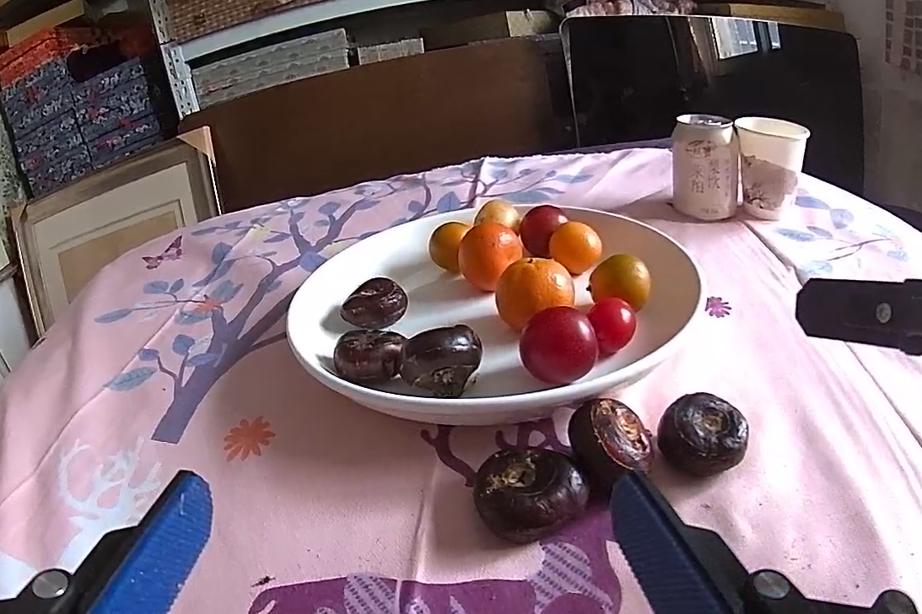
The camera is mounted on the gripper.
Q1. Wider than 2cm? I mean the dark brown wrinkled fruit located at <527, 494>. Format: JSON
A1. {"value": true}

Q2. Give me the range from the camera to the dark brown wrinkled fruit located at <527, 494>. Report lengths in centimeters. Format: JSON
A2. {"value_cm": 18.8}

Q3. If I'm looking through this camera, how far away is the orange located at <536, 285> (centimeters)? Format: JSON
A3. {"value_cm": 27.8}

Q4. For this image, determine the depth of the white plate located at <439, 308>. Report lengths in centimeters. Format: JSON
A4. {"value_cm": 34.6}

